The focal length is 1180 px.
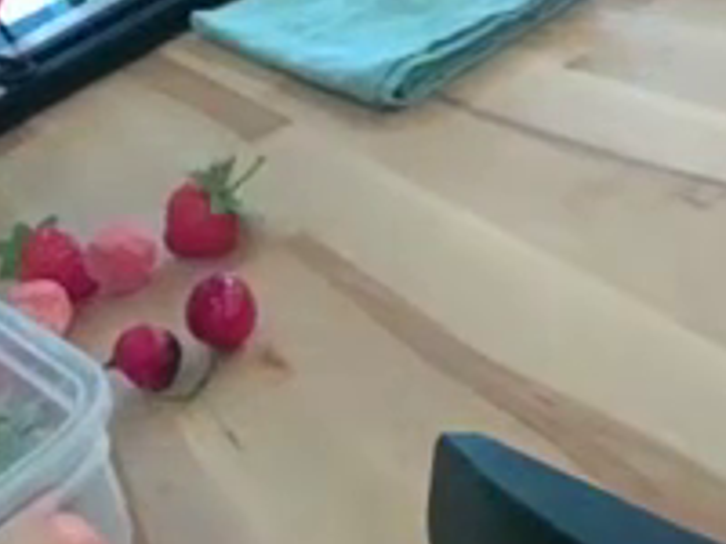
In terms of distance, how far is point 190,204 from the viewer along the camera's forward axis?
467 mm

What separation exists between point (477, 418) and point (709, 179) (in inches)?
4.97

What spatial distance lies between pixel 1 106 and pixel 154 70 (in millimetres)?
98

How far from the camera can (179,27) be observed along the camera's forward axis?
74.9 centimetres

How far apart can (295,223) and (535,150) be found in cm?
9.4

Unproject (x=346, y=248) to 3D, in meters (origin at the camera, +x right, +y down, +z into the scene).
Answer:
(-0.008, -0.009, 0.455)

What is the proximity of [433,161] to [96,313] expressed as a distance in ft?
0.487

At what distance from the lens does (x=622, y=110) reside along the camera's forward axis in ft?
1.562

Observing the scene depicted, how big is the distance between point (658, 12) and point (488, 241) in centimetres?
16.3

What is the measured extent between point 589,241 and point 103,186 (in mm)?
266

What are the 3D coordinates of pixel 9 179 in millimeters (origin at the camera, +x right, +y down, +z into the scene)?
(-194, -52, 632)

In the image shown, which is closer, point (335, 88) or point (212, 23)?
point (335, 88)

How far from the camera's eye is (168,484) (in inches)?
14.42

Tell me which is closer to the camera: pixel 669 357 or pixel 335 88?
pixel 669 357

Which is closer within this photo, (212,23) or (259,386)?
(259,386)

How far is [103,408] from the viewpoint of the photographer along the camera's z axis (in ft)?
0.949

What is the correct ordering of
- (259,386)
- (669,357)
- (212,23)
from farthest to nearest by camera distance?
(212,23), (259,386), (669,357)

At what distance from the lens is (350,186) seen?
0.496 m

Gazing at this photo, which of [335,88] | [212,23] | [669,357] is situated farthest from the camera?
[212,23]

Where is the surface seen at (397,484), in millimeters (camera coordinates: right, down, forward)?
(8, 59, 338)

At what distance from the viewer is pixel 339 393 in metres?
0.382

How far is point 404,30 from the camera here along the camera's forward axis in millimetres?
586

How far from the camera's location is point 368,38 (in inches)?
23.45
